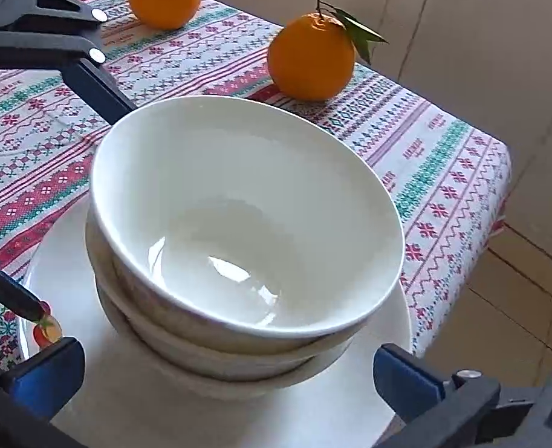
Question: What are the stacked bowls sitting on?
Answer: A white plate

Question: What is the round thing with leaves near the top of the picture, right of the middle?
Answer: An orange

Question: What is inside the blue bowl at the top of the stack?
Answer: The top bowl is white, not blue, and there is nothing in it.

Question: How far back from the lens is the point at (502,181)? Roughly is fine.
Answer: ~399 mm.

